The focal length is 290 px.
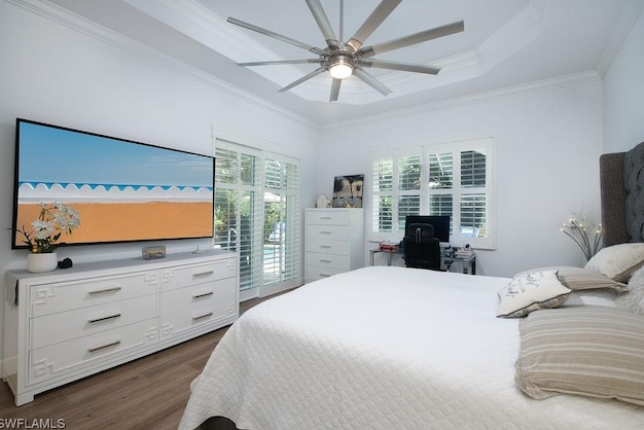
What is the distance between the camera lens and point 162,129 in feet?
9.55

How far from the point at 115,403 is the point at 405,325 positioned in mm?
1852

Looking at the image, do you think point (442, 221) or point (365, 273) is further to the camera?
point (442, 221)

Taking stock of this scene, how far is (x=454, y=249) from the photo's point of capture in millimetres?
3622

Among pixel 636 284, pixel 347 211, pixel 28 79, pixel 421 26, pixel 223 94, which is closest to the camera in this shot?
pixel 636 284

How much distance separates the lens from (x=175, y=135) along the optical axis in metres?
3.02

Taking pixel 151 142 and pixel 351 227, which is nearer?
pixel 151 142

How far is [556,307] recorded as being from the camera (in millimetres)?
1297

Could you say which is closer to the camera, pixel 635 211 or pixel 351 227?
pixel 635 211

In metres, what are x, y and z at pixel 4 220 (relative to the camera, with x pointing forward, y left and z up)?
(2.03, 2.21, -0.04)

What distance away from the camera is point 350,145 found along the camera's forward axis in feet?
15.7

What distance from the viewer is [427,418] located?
0.88 meters

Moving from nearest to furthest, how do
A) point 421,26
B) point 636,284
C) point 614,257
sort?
point 636,284 < point 614,257 < point 421,26

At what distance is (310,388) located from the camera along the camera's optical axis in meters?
1.11

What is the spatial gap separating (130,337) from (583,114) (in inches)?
192

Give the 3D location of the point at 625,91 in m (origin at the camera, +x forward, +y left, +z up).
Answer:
(2.44, -2.57, 1.05)

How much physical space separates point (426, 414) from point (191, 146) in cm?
317

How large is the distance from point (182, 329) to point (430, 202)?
3331 mm

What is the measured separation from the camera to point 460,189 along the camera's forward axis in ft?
12.5

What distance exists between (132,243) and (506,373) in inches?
115

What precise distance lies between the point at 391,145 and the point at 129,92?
330cm

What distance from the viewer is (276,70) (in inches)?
133

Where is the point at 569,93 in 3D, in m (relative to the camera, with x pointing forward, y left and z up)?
(3.20, -2.73, 1.35)
